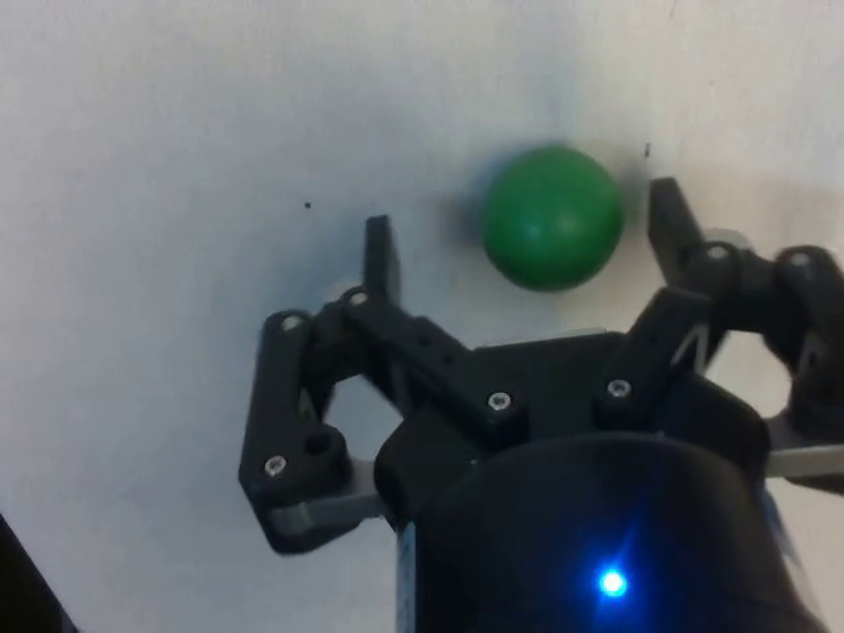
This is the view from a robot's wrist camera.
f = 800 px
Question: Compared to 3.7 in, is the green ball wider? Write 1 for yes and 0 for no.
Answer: 0

